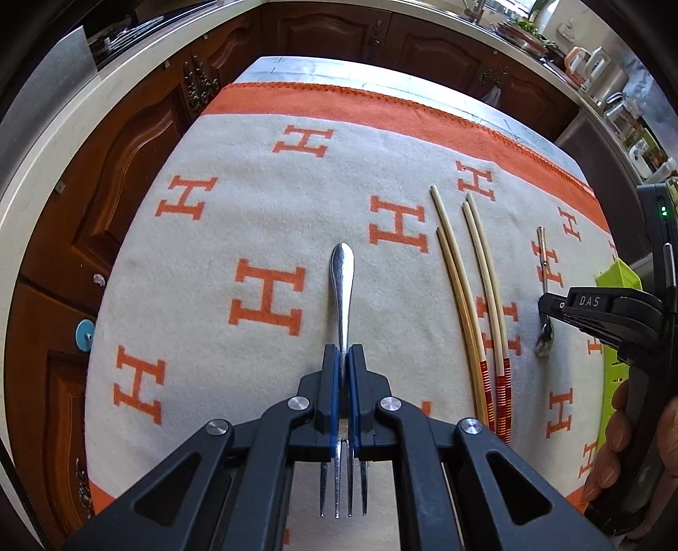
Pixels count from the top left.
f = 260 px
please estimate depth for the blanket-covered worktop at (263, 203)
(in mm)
About 184 millimetres.
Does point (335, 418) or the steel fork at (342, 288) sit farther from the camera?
The steel fork at (342, 288).
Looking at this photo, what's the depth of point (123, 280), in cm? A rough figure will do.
About 15 centimetres.
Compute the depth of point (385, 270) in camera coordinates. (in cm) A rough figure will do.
About 18 centimetres.
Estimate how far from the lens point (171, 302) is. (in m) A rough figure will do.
About 0.15 metres.
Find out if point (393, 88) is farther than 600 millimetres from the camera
No.
